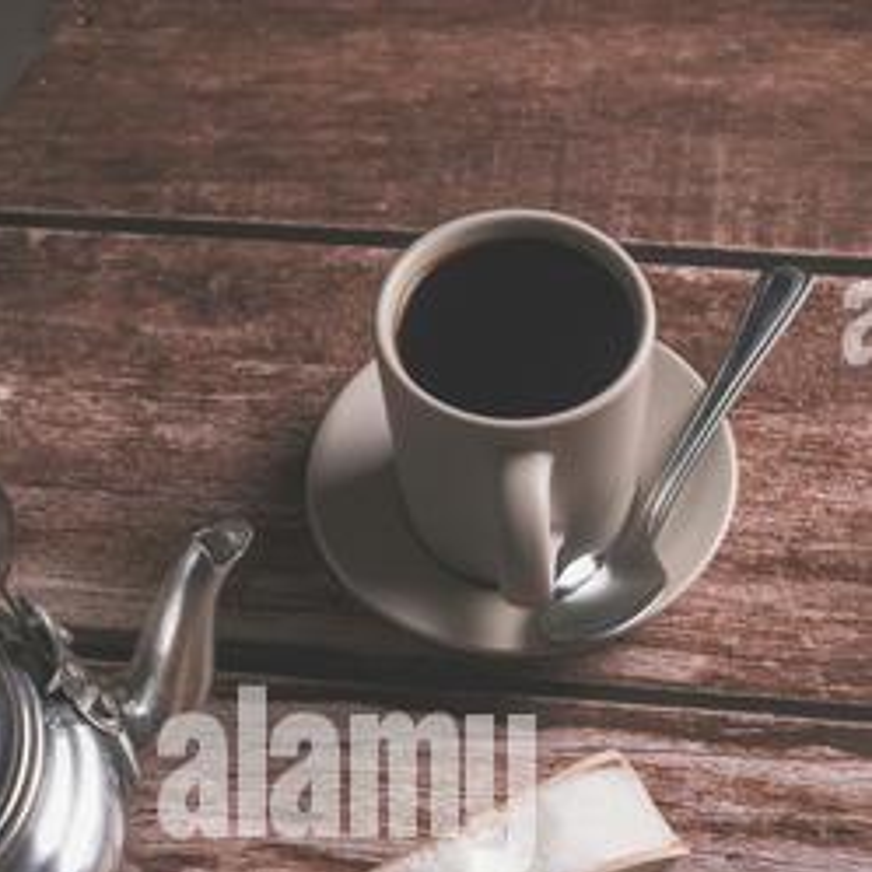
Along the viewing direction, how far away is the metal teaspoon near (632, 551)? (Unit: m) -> 1.3
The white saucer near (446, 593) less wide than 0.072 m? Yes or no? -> No
